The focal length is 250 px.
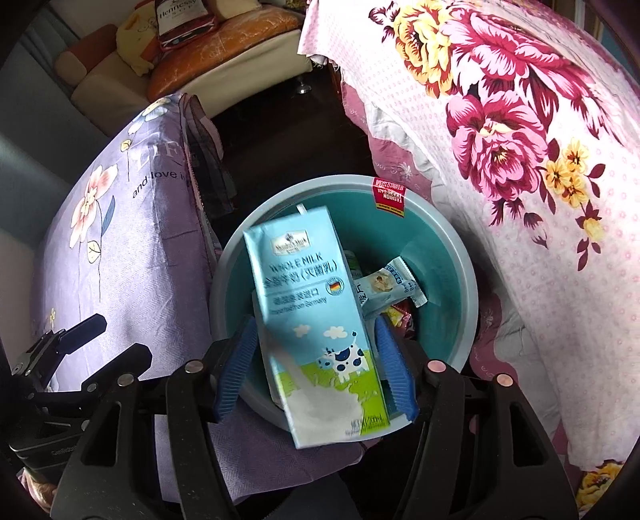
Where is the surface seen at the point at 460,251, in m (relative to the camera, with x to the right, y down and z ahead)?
(0.117, -0.005, 0.176)

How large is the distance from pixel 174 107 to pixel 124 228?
254 mm

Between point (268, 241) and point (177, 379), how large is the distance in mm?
75

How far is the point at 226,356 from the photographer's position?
7.9 centimetres

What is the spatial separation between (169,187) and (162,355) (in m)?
0.172

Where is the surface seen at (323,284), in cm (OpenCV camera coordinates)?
(0.3, 1.2, 11.0)

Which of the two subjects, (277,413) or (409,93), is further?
(409,93)

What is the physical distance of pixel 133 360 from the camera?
10.5 cm

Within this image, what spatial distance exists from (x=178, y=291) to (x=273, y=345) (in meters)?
0.114

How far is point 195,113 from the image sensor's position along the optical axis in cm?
41.0

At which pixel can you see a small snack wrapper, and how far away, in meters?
(394, 284), 0.280 meters

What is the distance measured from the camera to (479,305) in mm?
365

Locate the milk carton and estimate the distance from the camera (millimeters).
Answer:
(316, 332), 104 millimeters

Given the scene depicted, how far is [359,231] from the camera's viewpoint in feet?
0.929

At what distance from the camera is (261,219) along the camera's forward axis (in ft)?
0.761

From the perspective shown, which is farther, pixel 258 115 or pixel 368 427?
pixel 258 115

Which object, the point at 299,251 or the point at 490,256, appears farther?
the point at 490,256

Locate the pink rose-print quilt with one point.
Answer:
(540,160)

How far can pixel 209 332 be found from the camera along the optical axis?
18.7 centimetres

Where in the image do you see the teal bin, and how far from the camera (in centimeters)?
(448,256), 19.0 centimeters

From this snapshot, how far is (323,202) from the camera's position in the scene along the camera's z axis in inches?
9.54
